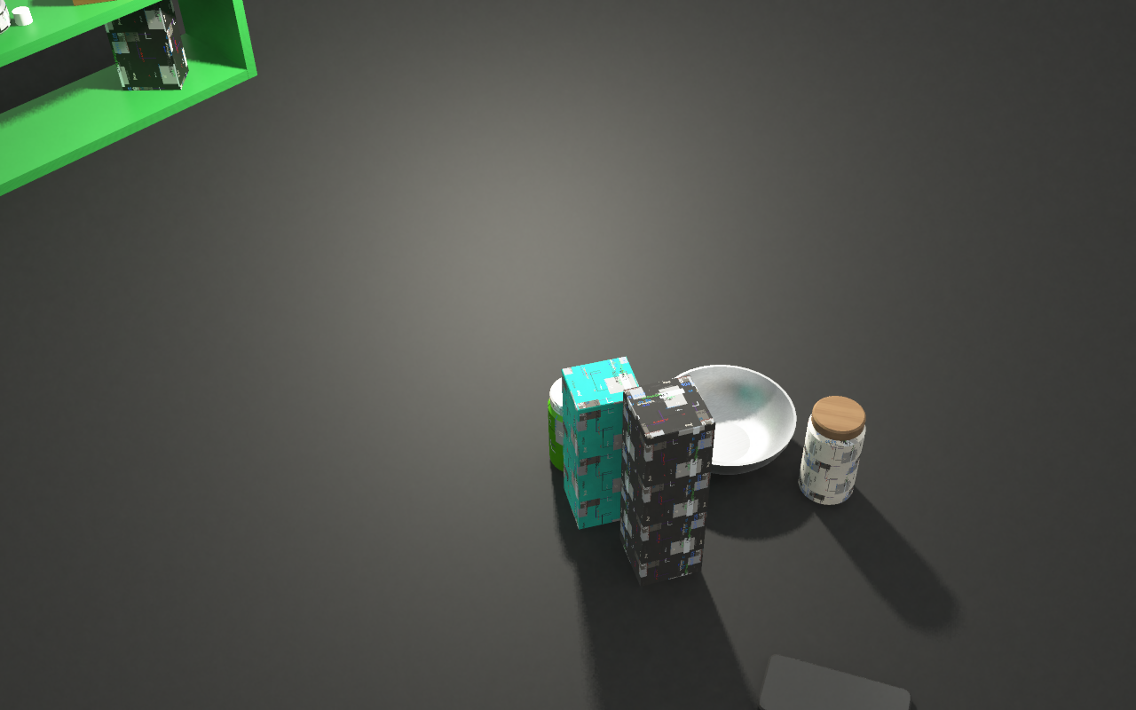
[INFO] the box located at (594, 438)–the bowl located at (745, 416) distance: 0.28 m
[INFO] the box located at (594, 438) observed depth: 1.33 m
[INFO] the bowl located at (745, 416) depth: 1.54 m
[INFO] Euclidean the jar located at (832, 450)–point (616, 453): 0.24 m
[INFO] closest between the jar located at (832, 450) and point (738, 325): The jar located at (832, 450)
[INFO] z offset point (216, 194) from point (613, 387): 0.58 m
